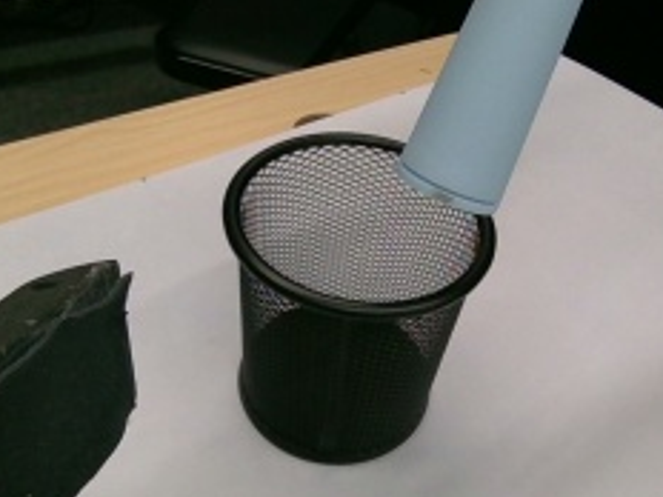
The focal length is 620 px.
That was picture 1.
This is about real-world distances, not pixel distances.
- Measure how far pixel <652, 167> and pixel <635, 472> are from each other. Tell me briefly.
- The straight-line distance between pixel <652, 167> and pixel <635, 472> is 258 millimetres.
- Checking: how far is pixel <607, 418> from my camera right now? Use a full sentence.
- The distance from the camera to pixel <607, 418> comes out to 271 millimetres.
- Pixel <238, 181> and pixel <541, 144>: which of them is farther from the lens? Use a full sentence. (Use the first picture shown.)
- Depth comparison of pixel <238, 181> and pixel <541, 144>: the farther is pixel <541, 144>.
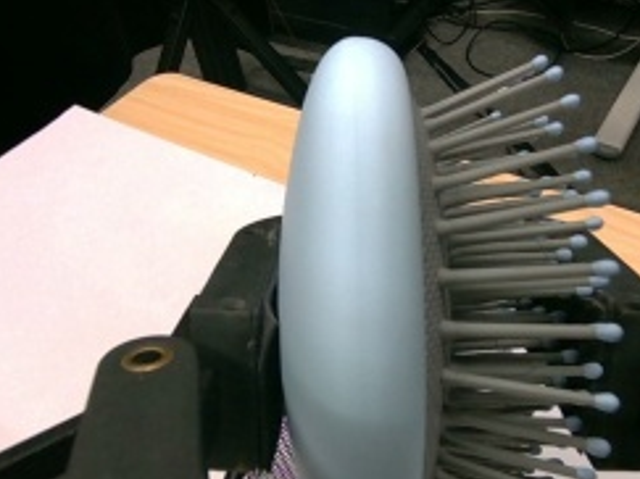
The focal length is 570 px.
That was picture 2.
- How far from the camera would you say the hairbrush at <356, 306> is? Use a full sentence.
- The camera is separated from the hairbrush at <356, 306> by 63 millimetres.
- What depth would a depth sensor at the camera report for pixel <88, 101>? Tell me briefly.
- Pixel <88, 101> has a depth from the camera of 1377 millimetres.
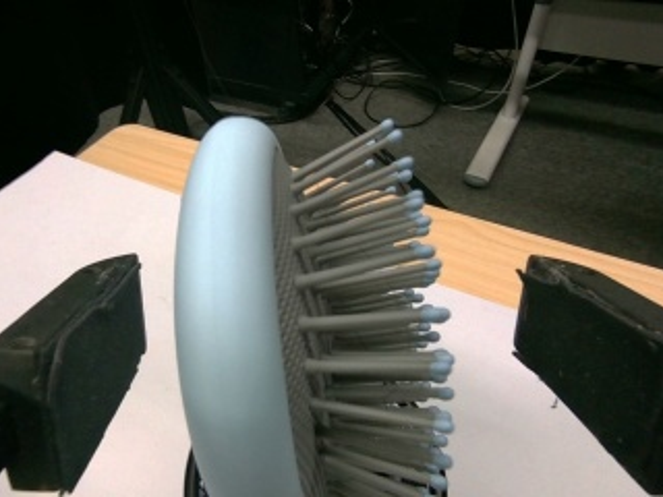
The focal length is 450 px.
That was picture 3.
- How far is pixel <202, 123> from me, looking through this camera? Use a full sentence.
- Seen from the camera, pixel <202, 123> lies at a depth of 1597 millimetres.
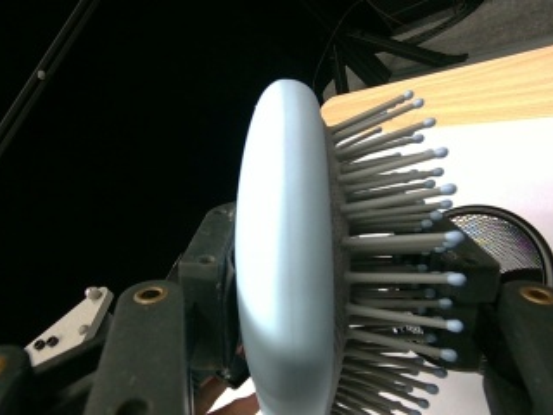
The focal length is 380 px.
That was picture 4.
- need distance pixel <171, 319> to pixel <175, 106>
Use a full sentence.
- Measured point to point, pixel <171, 319> and pixel <175, 106> are 1192 millimetres apart.
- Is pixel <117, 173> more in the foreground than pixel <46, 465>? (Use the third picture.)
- Nope
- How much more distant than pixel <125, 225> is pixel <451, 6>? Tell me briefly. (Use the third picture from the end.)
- Depth-wise, pixel <451, 6> exceeds pixel <125, 225> by 1423 millimetres.
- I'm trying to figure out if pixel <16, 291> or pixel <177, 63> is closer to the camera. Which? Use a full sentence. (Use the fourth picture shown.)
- Pixel <16, 291> and pixel <177, 63> differ in depth, and the closer of them is pixel <16, 291>.
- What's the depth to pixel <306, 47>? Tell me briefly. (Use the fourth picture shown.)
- Pixel <306, 47> has a depth from the camera of 1464 millimetres.
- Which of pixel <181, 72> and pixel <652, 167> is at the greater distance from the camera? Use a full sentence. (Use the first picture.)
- Between pixel <181, 72> and pixel <652, 167>, the one lying at greater depth is pixel <181, 72>.
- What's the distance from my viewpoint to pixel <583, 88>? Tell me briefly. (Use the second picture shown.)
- Pixel <583, 88> appears at a camera distance of 1467 millimetres.
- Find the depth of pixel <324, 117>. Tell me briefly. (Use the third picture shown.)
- Pixel <324, 117> has a depth from the camera of 1651 millimetres.
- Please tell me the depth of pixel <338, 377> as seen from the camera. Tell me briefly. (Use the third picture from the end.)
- Pixel <338, 377> sits 64 millimetres from the camera.
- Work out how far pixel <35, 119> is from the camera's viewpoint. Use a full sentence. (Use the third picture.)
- As far as I can tell, pixel <35, 119> is 1123 millimetres from the camera.
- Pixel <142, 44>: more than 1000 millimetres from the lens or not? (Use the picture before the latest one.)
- Yep
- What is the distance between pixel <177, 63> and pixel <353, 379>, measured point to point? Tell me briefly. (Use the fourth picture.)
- Going straight from pixel <177, 63> to pixel <353, 379> covers 1218 millimetres.
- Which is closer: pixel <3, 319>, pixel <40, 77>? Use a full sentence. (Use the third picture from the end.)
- Between pixel <3, 319> and pixel <40, 77>, the one closer to the camera is pixel <3, 319>.
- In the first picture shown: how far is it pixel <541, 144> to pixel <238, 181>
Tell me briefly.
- Pixel <541, 144> and pixel <238, 181> are 296 millimetres apart.
